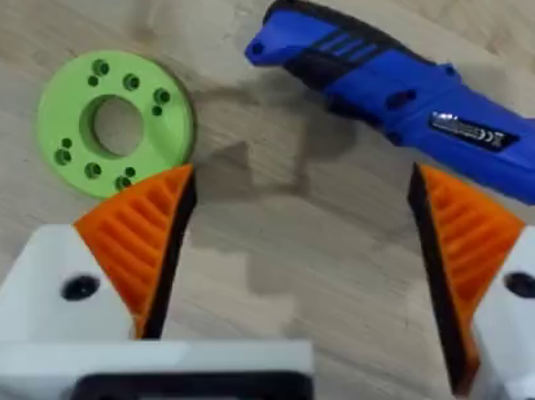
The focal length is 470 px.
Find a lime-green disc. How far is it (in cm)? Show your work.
Pixel: (102, 75)
Endpoints: (42, 150), (179, 88)
Apparent size = √((179 - 42)² + (150 - 88)²) = 150 px
Actual size ≈ 8.6 cm
Distance = focal length × actual size / apparent size = 470 × 8.6 / 150 = 26.9 cm
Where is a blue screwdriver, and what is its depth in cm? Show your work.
Pixel: (391, 89)
Endpoints: (411, 146), (450, 65)
Apparent size = √((450 - 411)² + (146 - 65)²) = 90 px
Actual size ≈ 5.0 cm
Distance = focal length × actual size / apparent size = 470 × 5.0 / 90 = 26.1 cm
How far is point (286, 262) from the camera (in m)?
0.30
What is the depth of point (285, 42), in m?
0.25
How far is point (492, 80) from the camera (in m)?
0.29
